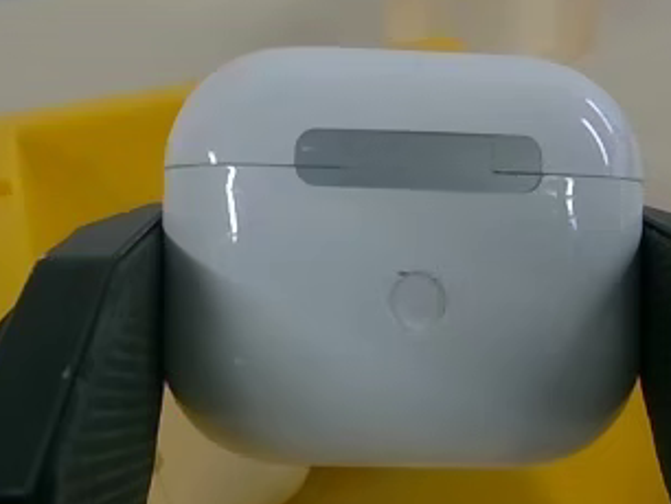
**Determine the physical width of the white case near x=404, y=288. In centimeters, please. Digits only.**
4.8

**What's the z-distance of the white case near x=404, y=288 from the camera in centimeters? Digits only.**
8.8

